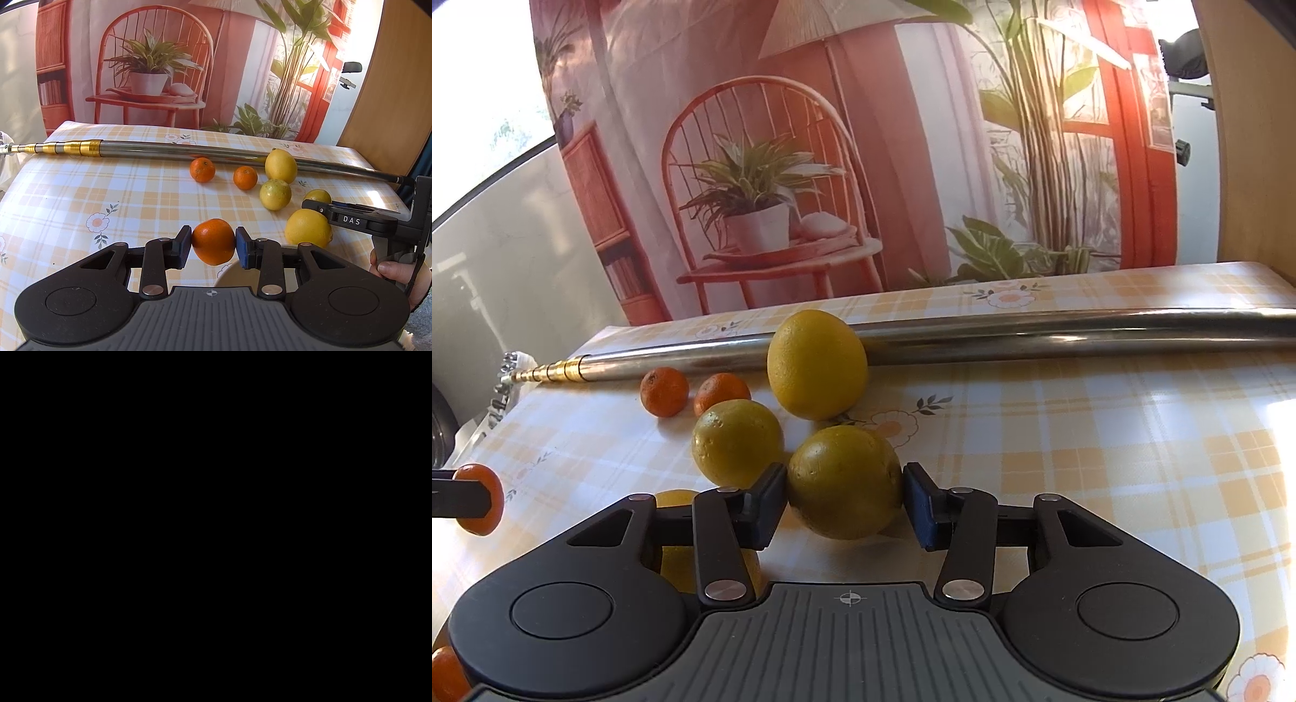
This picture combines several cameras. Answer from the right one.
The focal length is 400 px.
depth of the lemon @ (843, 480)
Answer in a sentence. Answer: The depth is 12.3 cm.
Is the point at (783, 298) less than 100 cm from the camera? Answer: Yep.
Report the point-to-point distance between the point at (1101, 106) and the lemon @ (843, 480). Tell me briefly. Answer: Roughly 58.7 cm.
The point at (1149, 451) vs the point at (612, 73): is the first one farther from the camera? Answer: Nope.
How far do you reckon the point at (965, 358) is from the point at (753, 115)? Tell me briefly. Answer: Looks like 57.8 cm.
